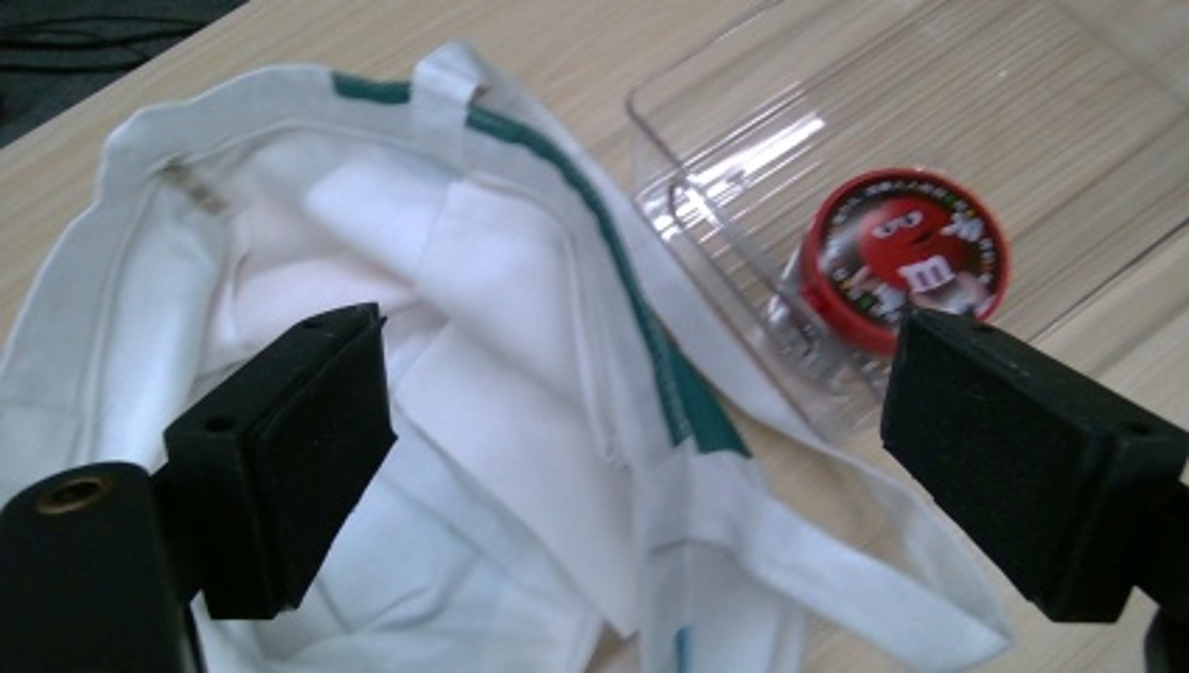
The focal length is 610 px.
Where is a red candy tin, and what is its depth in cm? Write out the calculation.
Position in the image: (907, 253)
Edges: (832, 332), (971, 193)
Apparent size = √((971 - 832)² + (332 - 193)²) = 197 px
True size ≈ 6.7 cm
Distance = focal length × true size / apparent size = 610 × 6.7 / 197 = 20.7 cm
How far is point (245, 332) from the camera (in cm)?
26.3
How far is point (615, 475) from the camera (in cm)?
24.9
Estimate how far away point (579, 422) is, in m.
0.259
